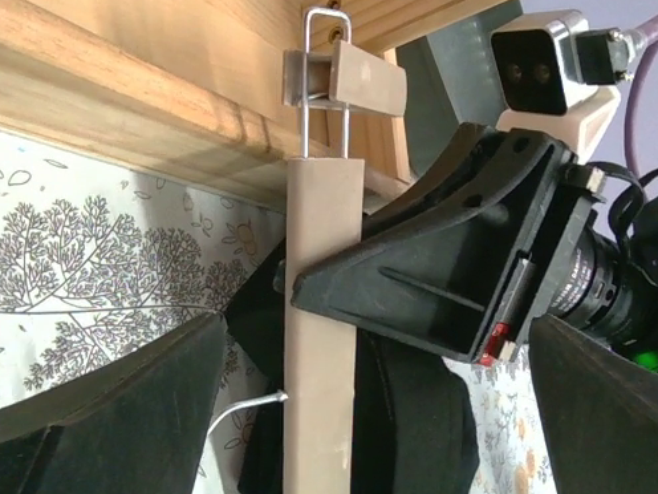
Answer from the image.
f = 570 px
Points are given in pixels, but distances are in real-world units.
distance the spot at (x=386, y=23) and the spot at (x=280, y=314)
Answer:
18.1 centimeters.
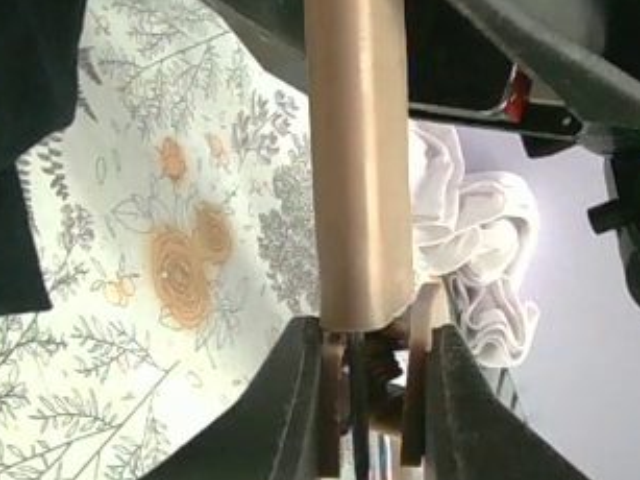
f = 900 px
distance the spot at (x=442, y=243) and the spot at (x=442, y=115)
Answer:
46.2 centimeters.
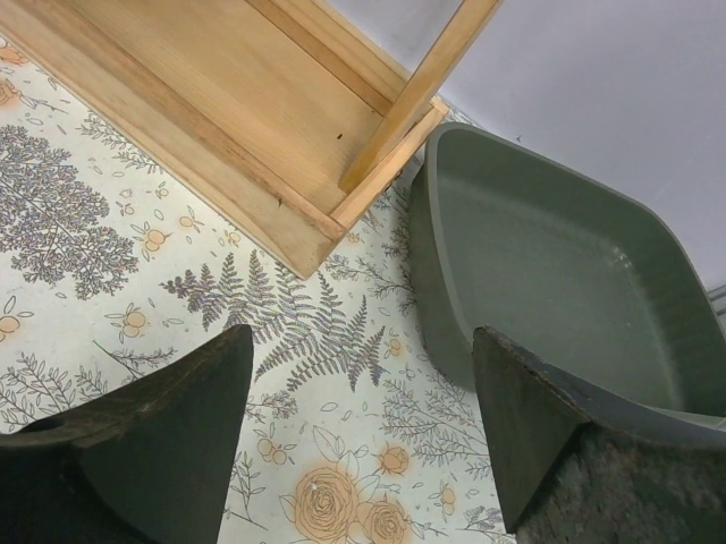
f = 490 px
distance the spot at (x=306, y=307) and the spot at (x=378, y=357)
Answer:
6.3 centimeters.
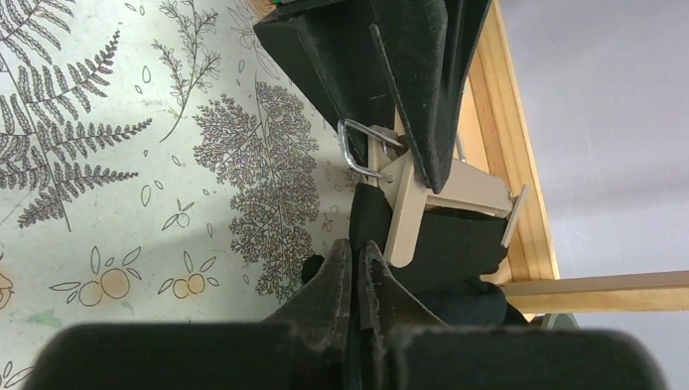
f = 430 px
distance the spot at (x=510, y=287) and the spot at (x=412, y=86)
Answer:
28.8 centimeters.
